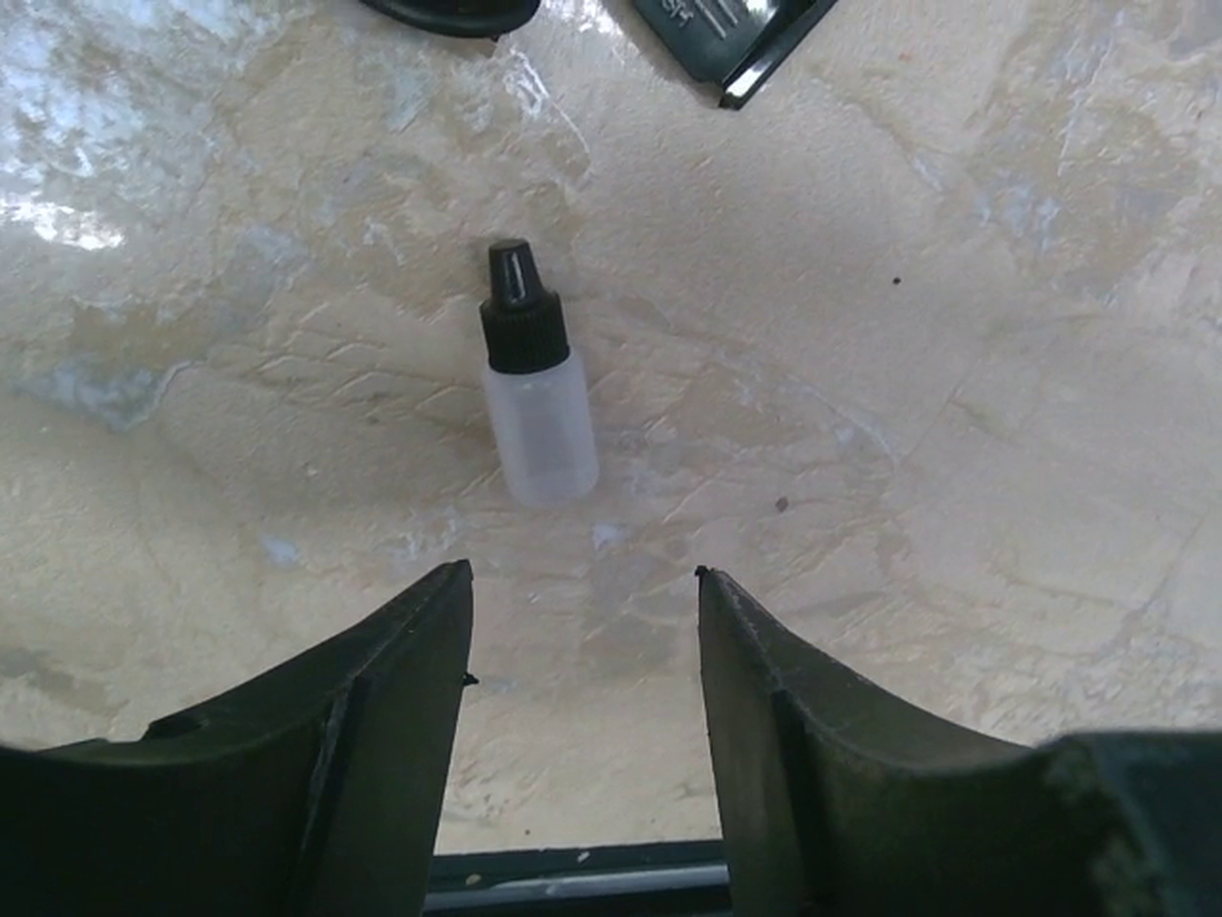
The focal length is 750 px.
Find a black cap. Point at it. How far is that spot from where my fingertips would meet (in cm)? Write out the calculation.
Where the fingertips would meet: pixel (581, 587), depth ≈ 14.8 cm
Black cap: pixel (524, 316), depth ≈ 14.0 cm
Forward = object depth - fingertip depth = 14.0 - 14.8 = -0.8 cm
Right of the fingertips ≈ -1.0 cm
Down from the fingertips ≈ -5.2 cm
Total distance = √(forward² + right² + down²) = √((-0.8)² + (-1.0)² + (-5.2)²) = 5.4 cm
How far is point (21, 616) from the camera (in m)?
0.16
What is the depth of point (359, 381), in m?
0.15
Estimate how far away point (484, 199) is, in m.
0.14
